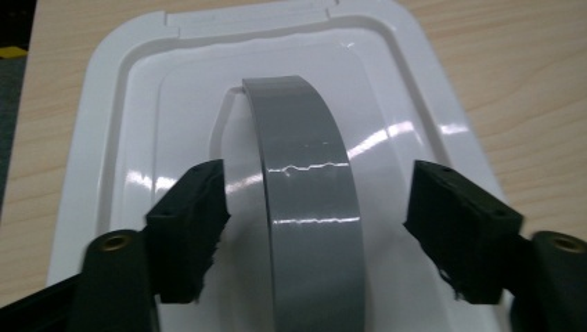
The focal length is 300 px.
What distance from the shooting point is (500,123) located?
0.470 ft

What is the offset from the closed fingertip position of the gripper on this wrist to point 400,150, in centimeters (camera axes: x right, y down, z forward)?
(3.8, -1.5, 2.0)

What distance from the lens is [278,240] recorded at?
7.8cm

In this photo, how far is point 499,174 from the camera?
5.22 inches

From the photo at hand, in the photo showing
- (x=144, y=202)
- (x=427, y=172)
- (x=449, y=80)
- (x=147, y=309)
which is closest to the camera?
(x=147, y=309)

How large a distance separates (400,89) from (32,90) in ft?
0.613

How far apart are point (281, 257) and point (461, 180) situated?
0.172 ft

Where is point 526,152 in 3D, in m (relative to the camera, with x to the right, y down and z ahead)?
(0.107, -0.006, 0.137)

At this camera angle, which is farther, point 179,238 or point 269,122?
point 269,122

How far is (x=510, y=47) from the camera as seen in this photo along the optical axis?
6.41 inches

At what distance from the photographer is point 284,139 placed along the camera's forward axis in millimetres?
90

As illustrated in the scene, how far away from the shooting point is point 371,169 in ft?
0.422

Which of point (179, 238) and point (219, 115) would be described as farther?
point (219, 115)

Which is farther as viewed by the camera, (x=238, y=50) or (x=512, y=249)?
(x=238, y=50)

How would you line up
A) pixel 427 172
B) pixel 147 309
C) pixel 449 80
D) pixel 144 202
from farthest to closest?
pixel 449 80 > pixel 144 202 > pixel 427 172 > pixel 147 309

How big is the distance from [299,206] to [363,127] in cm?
7.0

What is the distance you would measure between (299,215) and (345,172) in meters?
0.018

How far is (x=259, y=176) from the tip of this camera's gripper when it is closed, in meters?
0.029

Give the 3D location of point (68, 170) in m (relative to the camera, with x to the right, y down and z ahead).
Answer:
(-0.095, 0.002, 0.125)

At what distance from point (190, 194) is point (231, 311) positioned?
0.058 meters

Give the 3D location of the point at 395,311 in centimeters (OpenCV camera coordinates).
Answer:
(3.6, 5.2, 10.6)

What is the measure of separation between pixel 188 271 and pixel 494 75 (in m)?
0.171

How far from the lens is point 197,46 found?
0.158 m

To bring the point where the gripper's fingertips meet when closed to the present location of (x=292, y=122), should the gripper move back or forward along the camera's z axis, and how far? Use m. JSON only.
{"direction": "back", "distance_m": 0.020}

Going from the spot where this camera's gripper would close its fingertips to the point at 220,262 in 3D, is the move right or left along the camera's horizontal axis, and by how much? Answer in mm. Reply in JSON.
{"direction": "left", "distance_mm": 38}

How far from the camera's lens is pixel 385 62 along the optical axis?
0.506 ft

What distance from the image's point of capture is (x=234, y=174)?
12.9cm
